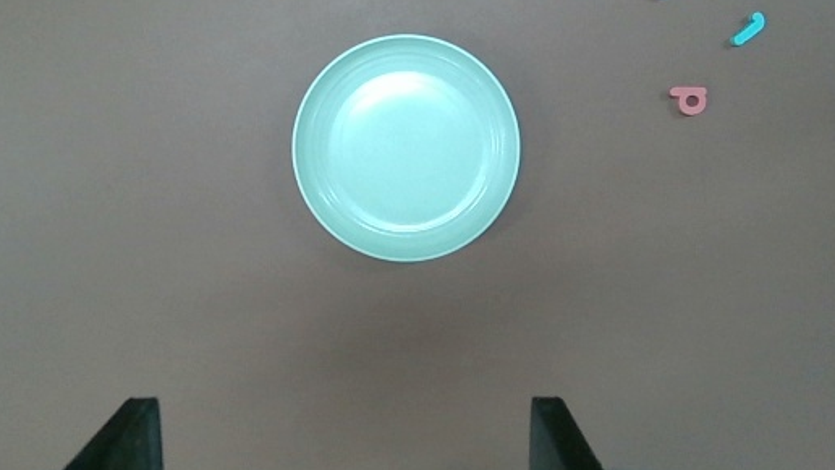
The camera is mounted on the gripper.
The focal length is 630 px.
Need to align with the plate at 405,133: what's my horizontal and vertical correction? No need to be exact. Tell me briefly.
Just 3 cm right and 6 cm up.
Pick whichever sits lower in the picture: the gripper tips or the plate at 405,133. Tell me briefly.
The gripper tips are lower in the picture.
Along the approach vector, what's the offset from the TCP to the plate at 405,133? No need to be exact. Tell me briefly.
About 40 cm, forward only.
